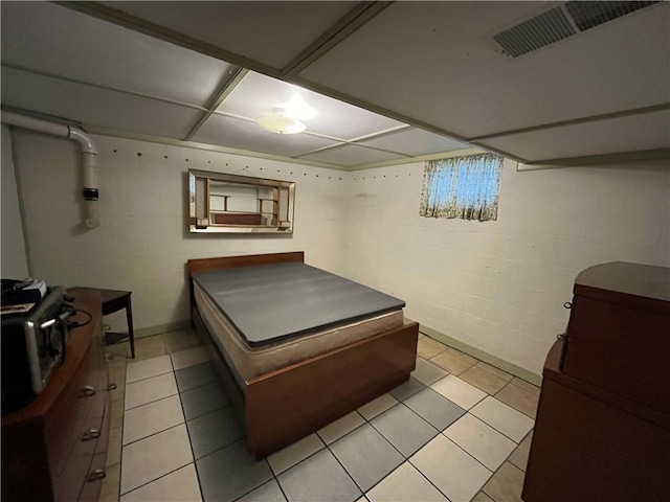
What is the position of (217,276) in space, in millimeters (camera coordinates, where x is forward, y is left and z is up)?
(2969, 1325, -289)

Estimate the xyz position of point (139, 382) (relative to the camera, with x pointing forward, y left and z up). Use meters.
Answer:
(2.19, 1.62, -1.09)

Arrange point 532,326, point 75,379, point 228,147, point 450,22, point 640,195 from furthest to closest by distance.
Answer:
1. point 228,147
2. point 532,326
3. point 640,195
4. point 75,379
5. point 450,22

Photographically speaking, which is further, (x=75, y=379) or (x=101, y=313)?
(x=101, y=313)

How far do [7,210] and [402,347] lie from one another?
3.27 meters

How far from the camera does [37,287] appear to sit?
1066 mm

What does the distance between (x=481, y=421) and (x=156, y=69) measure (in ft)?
9.92

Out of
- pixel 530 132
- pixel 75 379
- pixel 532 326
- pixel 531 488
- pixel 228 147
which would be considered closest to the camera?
pixel 75 379

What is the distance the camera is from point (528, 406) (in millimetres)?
2117

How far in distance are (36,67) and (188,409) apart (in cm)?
224

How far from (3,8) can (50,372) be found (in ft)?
4.27

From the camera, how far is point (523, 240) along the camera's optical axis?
7.84 ft

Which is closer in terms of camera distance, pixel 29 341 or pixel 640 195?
pixel 29 341

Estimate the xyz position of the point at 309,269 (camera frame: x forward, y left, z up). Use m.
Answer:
(3.50, 0.34, -0.24)

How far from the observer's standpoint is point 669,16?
2.13 ft

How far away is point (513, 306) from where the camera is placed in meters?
2.48

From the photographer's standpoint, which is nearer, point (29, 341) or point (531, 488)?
point (29, 341)

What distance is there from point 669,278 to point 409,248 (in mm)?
2237

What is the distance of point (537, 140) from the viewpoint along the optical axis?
66.9 inches

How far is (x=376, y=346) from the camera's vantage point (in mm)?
2014

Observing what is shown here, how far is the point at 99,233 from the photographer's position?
2615 millimetres

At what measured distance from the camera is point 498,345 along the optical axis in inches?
102

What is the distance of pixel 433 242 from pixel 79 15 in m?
3.10
